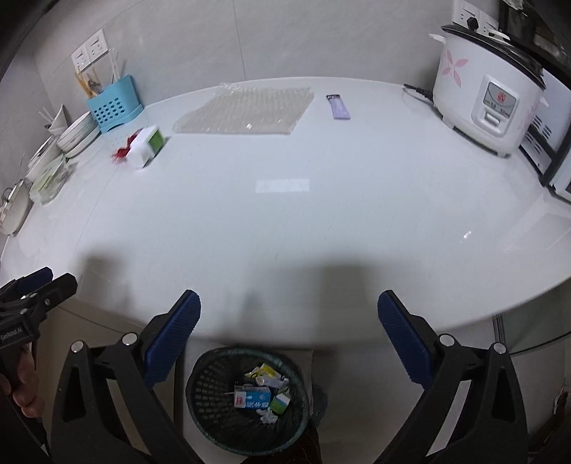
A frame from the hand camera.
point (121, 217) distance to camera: 233 mm
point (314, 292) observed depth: 171 mm
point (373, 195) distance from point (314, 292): 123 mm
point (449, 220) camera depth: 199 mm
